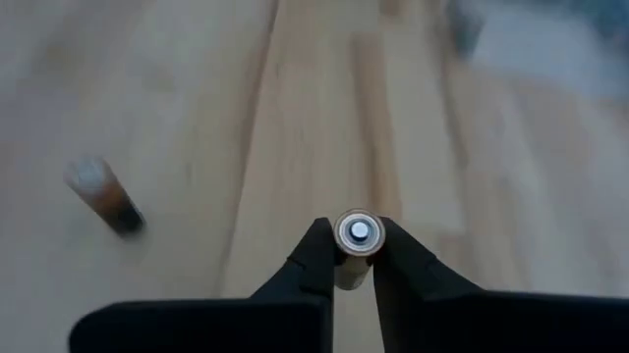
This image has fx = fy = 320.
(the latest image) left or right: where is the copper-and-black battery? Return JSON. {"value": "left"}
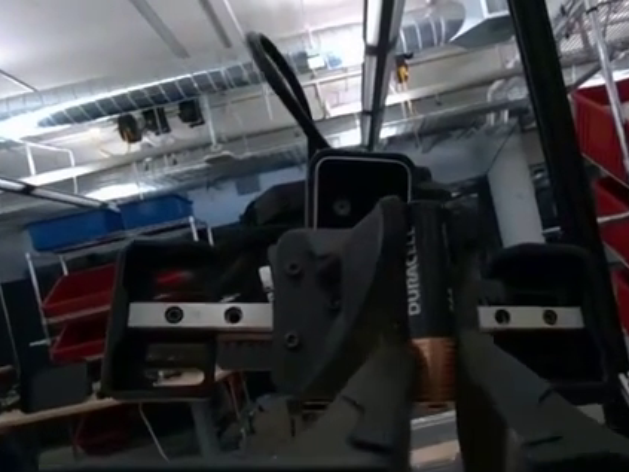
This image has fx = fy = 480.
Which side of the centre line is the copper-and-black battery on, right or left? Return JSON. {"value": "right"}
